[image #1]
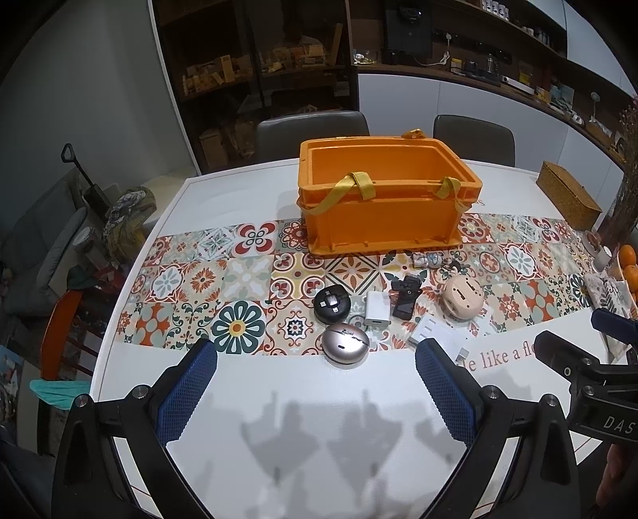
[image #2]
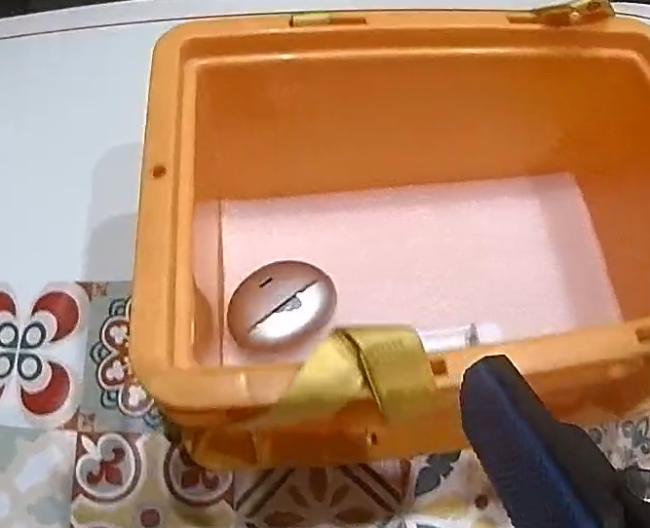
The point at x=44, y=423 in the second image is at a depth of 0.32 metres.
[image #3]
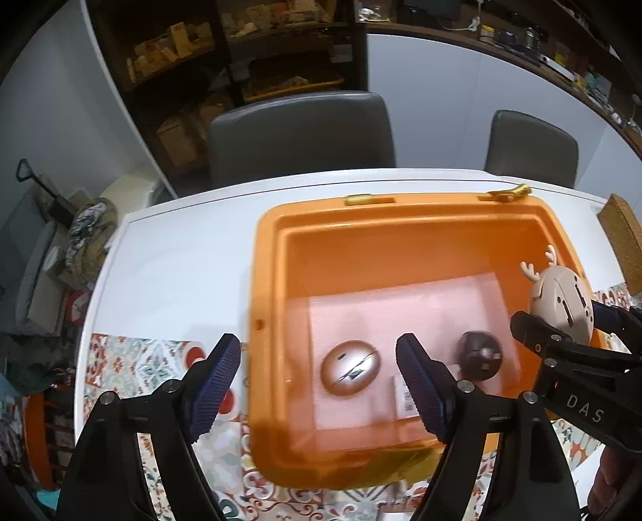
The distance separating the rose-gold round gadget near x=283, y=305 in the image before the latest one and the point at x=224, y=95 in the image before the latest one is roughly 0.12 metres.
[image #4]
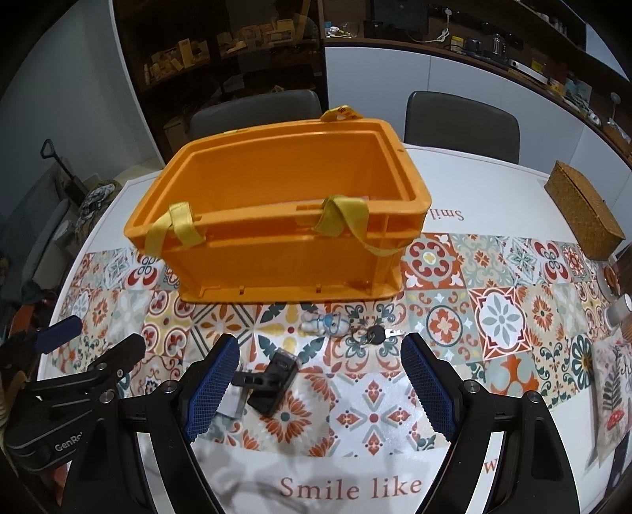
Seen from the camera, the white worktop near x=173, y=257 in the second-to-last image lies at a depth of 0.37 metres.
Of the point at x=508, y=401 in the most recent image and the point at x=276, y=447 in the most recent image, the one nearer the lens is the point at x=508, y=401 in the most recent image.
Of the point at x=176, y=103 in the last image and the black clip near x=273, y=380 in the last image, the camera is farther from the point at x=176, y=103 in the last image.
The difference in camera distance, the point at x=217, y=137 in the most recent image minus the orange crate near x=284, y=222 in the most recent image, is 0.10 metres.
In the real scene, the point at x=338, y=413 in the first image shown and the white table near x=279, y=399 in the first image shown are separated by 0.08 metres, point to point.
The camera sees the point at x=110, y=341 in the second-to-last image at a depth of 0.30 metres.
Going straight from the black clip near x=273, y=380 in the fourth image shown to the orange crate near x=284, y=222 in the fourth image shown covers 0.14 metres.
